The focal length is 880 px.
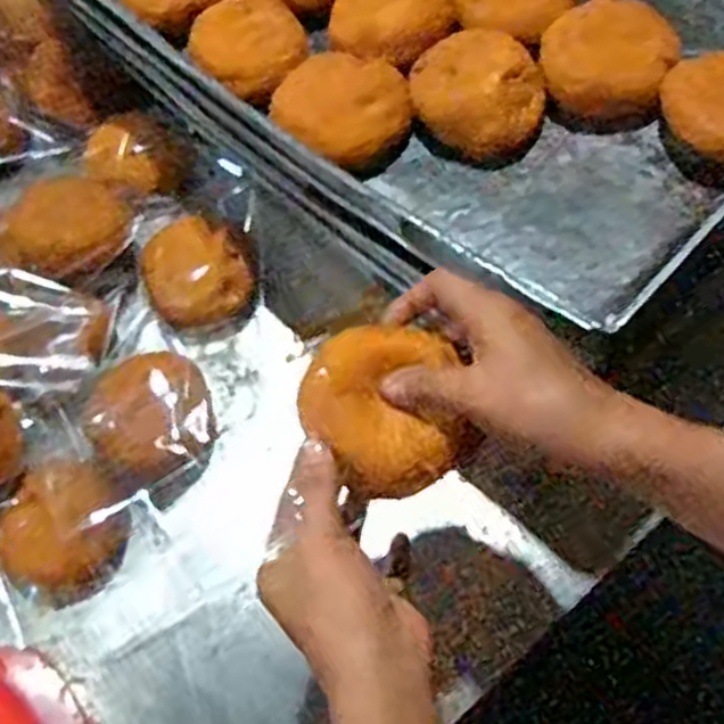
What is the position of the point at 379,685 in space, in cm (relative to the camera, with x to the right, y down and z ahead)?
(0.8, 14.3, 40.4)

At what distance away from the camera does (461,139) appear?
1.984ft

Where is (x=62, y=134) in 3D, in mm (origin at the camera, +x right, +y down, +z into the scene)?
(-269, -206, 781)

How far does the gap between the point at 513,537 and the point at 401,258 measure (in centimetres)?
21.9

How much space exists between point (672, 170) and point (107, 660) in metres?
0.516

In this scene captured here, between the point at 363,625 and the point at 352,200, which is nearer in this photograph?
the point at 363,625

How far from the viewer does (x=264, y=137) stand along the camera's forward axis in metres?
0.606

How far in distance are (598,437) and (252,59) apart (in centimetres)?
38.2

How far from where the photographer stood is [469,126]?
0.601 metres

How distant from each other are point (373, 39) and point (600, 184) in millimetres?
196

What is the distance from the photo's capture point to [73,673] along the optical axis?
2.056 feet

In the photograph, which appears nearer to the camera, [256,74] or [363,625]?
[363,625]

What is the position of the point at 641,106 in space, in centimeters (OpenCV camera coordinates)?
(19.3, -17.8, 60.1)

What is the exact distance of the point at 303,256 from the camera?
768 millimetres

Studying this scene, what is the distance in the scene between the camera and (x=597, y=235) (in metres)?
0.583

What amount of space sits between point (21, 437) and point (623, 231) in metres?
0.447

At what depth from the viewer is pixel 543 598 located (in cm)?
63.2

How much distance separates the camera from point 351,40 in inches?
25.12

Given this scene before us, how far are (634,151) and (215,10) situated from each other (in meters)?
0.321

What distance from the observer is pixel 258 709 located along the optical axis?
0.619 metres
